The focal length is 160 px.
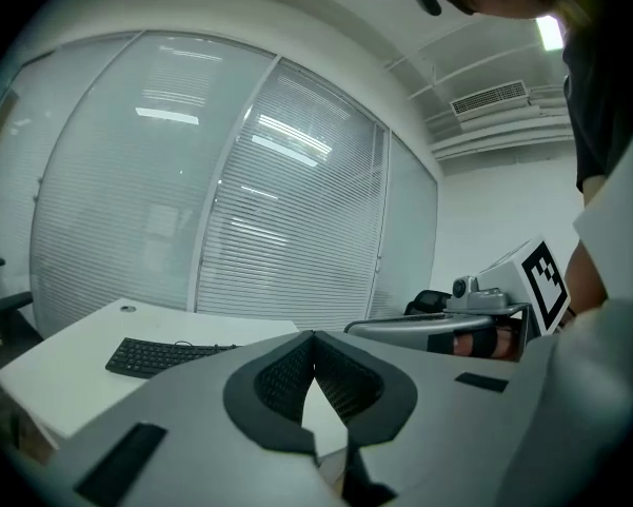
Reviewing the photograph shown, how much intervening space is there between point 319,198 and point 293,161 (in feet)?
0.782

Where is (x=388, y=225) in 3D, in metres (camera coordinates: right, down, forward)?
(0.526, -0.209, 1.106)

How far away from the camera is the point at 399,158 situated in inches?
46.54

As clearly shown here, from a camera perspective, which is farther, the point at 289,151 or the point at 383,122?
the point at 383,122

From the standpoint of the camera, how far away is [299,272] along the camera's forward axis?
2.638 feet

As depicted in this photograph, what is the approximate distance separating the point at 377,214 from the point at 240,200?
869 millimetres

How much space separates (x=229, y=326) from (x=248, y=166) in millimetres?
692

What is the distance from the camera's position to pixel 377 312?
43.63 inches

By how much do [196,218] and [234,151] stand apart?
35.0 centimetres

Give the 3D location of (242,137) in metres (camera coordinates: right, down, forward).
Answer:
(-0.344, -0.551, 0.611)

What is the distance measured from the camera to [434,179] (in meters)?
1.552

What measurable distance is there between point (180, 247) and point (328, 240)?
712 mm

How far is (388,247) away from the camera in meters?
1.116

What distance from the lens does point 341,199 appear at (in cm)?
90.8

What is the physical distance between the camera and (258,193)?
67.8 centimetres

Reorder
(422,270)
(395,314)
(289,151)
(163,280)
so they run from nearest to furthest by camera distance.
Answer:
(163,280) → (289,151) → (395,314) → (422,270)

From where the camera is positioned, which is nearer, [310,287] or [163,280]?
[163,280]

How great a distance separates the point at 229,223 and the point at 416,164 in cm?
173.1

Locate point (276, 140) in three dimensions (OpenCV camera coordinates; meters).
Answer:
(-0.199, -0.573, 0.693)

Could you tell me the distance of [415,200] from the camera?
51.50 inches

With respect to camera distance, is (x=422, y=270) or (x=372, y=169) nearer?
(x=372, y=169)

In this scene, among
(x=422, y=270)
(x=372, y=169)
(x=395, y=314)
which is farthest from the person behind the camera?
(x=422, y=270)

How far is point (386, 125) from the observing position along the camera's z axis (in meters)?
1.079
